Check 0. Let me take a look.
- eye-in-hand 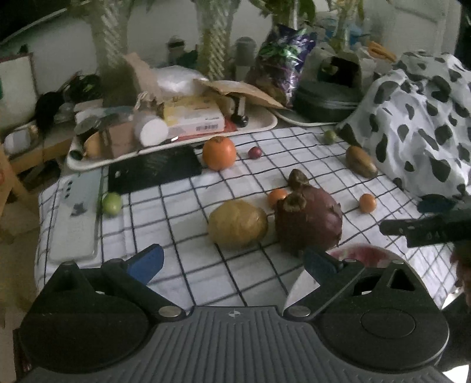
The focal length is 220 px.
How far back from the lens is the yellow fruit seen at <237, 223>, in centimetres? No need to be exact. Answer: The depth is 21 cm.
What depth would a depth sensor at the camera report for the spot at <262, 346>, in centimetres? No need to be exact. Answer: Its depth is about 5 cm.
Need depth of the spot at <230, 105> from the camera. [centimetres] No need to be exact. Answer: Approximately 43 cm.
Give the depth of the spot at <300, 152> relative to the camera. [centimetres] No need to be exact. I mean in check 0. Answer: The depth is 39 cm.
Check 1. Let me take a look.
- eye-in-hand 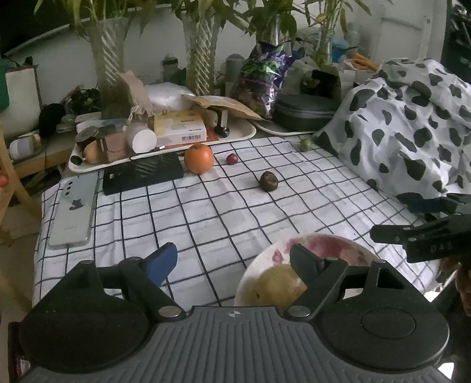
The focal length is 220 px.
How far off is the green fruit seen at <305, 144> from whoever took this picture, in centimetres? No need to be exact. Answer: 45 cm, roughly.
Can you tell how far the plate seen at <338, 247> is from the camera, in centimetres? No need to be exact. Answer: The depth is 25 cm.
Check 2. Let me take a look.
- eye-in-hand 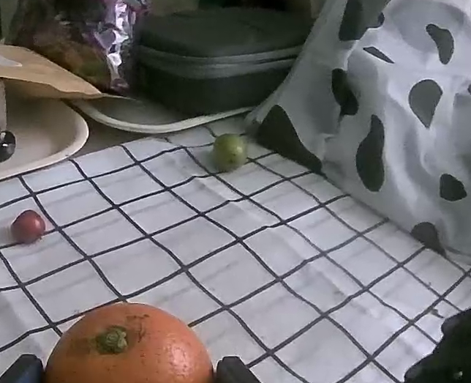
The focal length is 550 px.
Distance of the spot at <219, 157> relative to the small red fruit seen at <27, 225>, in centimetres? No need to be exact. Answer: Roughly 17 cm in a straight line.
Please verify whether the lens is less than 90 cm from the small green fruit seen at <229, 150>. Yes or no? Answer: Yes
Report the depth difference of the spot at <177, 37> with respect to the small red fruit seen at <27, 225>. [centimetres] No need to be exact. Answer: It's 15 cm deeper.
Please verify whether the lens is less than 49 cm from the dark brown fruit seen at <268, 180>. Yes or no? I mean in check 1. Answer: Yes
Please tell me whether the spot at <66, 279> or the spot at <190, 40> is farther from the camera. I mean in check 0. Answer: That would be the spot at <190, 40>.
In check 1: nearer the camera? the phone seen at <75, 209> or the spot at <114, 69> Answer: The phone seen at <75, 209> is closer to the camera.
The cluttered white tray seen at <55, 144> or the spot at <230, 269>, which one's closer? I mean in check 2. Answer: The spot at <230, 269> is closer.
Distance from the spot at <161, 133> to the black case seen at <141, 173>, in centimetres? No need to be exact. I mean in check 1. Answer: It's about 11 cm.
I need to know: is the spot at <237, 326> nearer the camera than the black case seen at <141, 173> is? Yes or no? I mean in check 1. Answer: Yes
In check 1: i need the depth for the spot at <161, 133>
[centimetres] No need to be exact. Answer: 41 cm from the camera.
